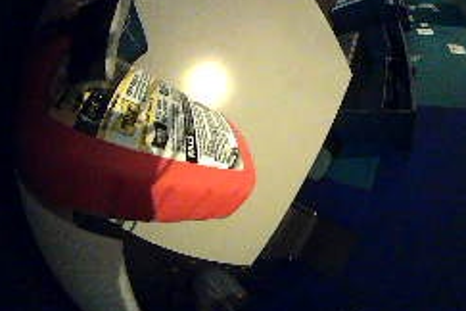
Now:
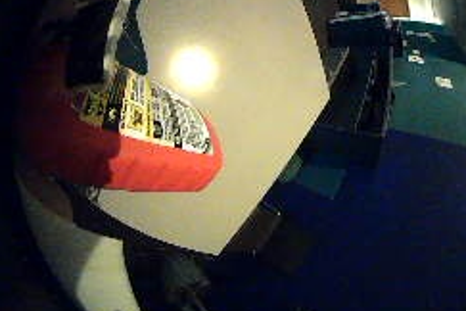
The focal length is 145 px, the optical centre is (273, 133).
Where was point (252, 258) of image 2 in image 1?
[289, 263]
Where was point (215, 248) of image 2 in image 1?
[248, 258]
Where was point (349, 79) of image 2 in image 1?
[365, 62]
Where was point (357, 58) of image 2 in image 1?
[368, 40]
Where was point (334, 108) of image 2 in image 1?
[355, 93]
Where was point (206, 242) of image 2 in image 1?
[238, 253]
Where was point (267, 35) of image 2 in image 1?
[274, 10]
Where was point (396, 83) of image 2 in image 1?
[411, 58]
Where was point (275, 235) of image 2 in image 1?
[312, 236]
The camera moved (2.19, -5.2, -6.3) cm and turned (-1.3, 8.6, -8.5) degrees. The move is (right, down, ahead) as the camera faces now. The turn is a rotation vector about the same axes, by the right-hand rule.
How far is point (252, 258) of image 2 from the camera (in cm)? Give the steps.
In image 1: (289, 263)
Lens distortion: too large to triangulate
Depth by eye ≈ 122.9 cm
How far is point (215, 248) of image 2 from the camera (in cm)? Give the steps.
In image 1: (248, 258)
Lens distortion: too large to triangulate
Depth by eye ≈ 36.2 cm
